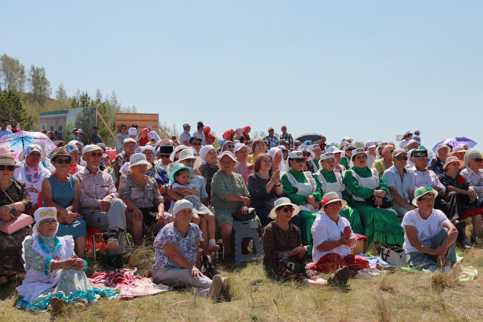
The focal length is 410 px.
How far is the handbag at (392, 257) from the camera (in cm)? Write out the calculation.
Edge pixels: (380, 256), (405, 256)
True span ≈ 34.4 cm
Apparent span = 405 − 380 = 25 px
Distance from the camera = focal length × true span / apparent span = 410 × 34.4 / 25 = 564.2 cm
